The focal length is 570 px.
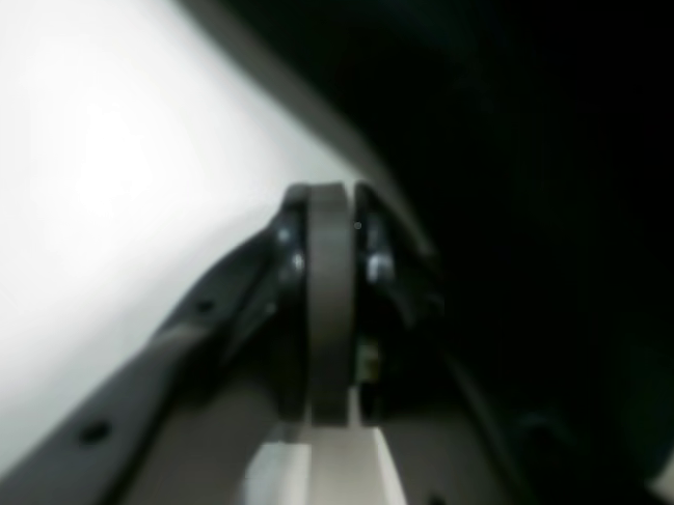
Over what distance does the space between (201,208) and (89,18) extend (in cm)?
4.8

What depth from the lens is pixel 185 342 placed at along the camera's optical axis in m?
0.076

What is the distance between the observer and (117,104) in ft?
0.397

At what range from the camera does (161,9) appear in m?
0.123

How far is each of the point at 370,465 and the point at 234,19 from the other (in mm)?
106

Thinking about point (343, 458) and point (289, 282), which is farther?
point (343, 458)

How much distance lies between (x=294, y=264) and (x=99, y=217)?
0.051 meters

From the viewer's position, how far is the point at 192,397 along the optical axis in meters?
0.070

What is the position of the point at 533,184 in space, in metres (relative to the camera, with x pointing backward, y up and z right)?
(-0.137, 0.017, 0.047)

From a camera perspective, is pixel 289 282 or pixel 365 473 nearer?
pixel 289 282

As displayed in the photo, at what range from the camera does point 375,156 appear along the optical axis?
0.129m

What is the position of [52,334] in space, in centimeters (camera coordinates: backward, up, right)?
(-11.8, -1.7, -6.0)

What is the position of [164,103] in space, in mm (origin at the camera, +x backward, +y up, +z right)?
(-124, 33, -39)

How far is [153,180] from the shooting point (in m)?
0.123

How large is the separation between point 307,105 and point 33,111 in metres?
0.059

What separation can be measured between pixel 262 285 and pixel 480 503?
0.044m

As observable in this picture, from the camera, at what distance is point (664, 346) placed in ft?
0.482

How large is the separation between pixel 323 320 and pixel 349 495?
0.184 ft

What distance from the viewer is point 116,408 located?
6.5 cm

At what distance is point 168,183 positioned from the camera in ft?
0.405
